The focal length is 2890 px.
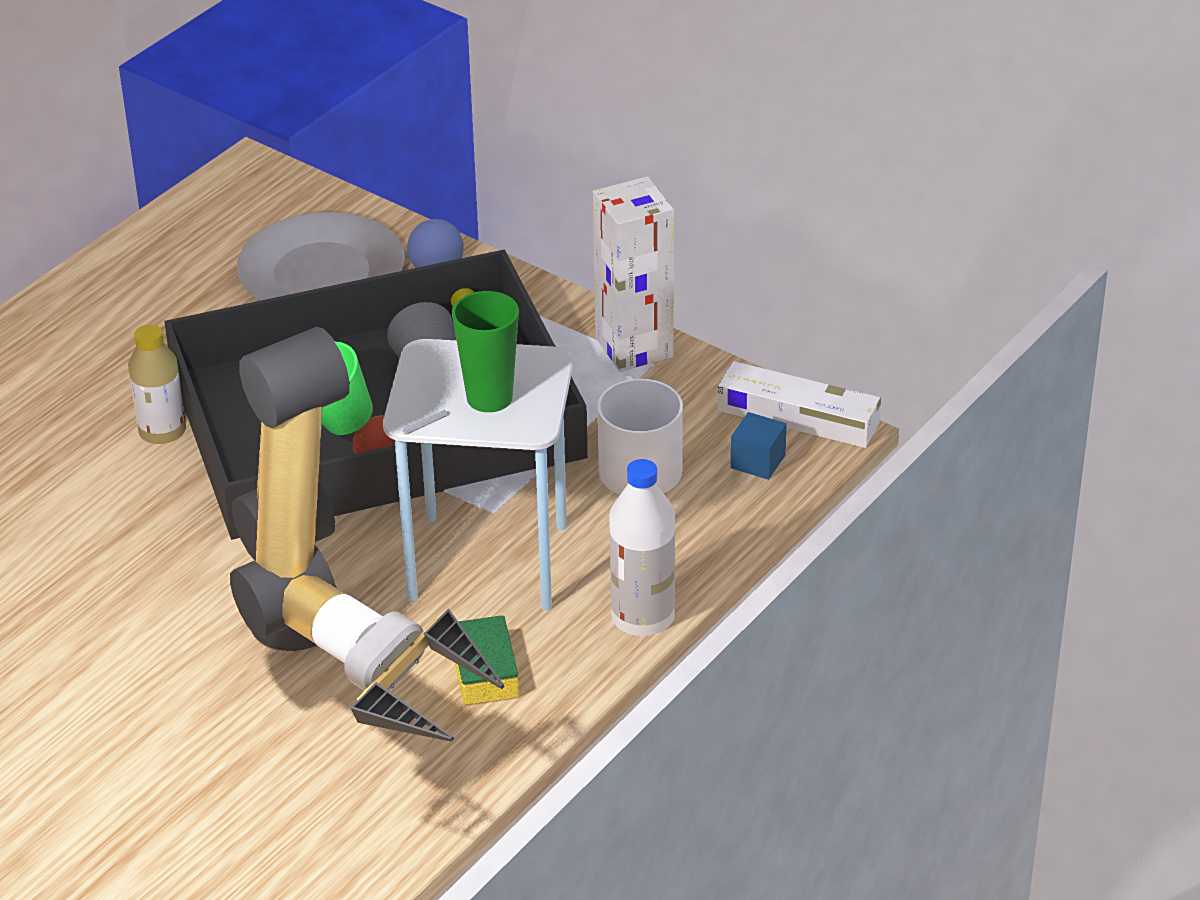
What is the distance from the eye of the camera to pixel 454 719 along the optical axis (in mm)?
2874

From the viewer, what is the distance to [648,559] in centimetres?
289.2

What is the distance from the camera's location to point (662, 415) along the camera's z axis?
315.1 cm

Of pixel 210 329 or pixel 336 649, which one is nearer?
pixel 336 649

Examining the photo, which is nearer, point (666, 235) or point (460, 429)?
point (460, 429)

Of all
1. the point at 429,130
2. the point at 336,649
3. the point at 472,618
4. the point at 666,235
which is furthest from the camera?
the point at 429,130

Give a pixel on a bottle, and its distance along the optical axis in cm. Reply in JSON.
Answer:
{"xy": [642, 554], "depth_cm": 288.7}

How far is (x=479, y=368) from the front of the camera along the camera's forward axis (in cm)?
282.7

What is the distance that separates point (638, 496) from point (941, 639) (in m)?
0.348

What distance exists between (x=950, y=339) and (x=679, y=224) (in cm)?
53.4

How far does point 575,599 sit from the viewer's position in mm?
3003

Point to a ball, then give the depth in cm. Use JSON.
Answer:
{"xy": [434, 243], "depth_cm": 338.3}

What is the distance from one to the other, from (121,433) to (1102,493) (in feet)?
5.632

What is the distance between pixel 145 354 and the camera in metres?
3.135

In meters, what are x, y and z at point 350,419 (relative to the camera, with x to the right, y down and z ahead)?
(-0.268, -0.033, 3.107)

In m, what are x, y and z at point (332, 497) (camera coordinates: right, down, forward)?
(-0.285, 0.051, 3.089)

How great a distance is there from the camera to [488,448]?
311.8 centimetres

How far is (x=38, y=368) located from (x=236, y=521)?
52.2cm

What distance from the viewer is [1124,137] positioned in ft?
16.606
